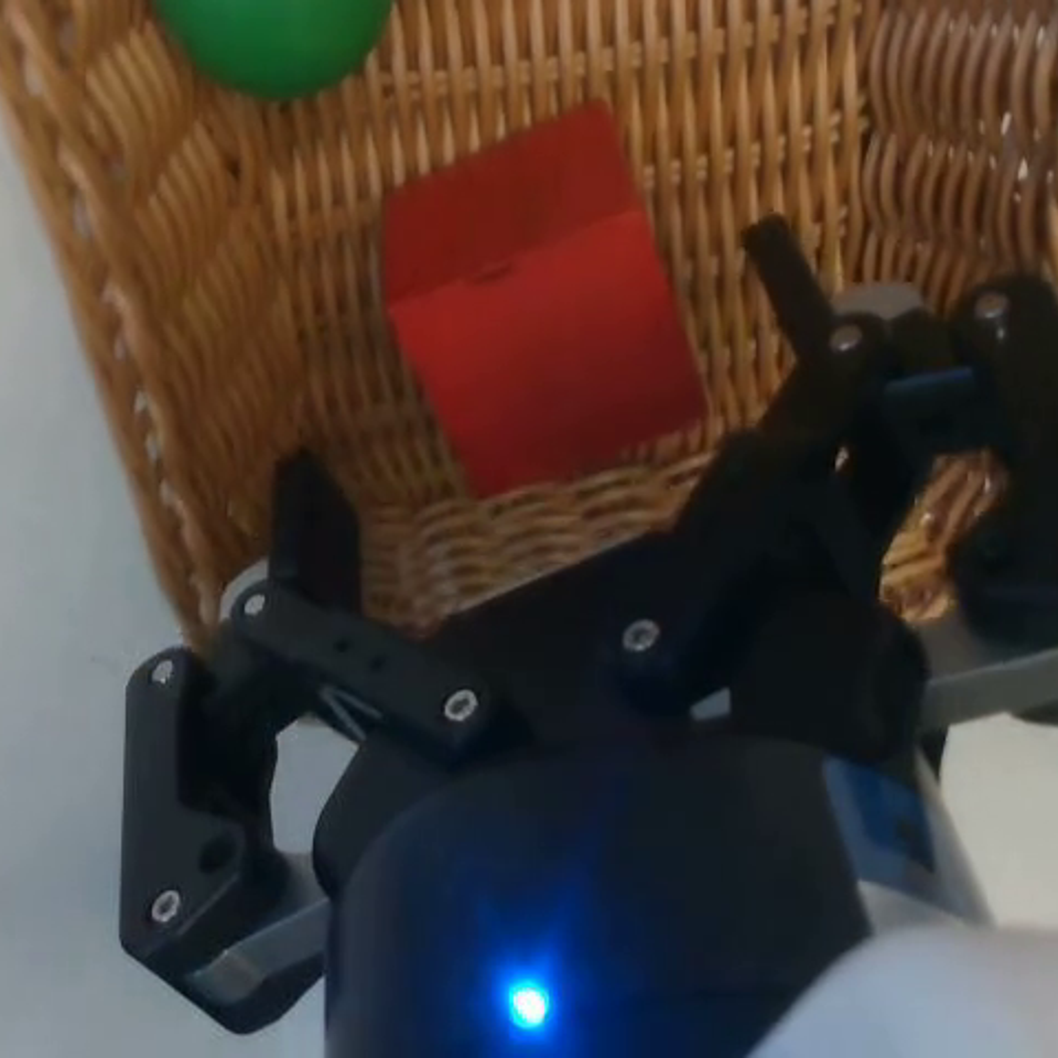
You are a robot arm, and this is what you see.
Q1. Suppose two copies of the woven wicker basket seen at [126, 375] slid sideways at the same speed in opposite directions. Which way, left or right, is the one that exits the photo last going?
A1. Right.

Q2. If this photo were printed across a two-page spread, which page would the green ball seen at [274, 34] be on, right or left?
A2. Left.

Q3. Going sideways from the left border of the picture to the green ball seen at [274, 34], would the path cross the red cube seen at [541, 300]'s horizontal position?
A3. No.

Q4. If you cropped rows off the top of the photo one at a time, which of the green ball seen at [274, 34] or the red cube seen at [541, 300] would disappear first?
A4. The green ball.

